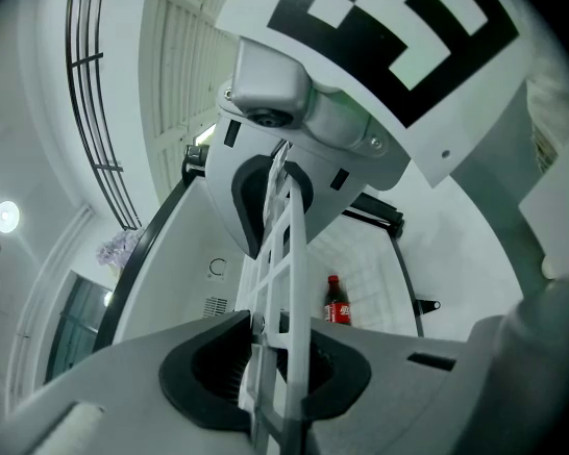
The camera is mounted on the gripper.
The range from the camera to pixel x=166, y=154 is one hundred ninety-two centimetres.
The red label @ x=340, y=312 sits thirty-two centimetres from the camera.
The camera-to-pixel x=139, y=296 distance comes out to eleven centimetres.
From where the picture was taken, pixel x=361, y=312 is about thirty-one centimetres away.
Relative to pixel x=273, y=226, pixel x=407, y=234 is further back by twenty centimetres.
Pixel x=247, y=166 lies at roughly nine centimetres from the camera.
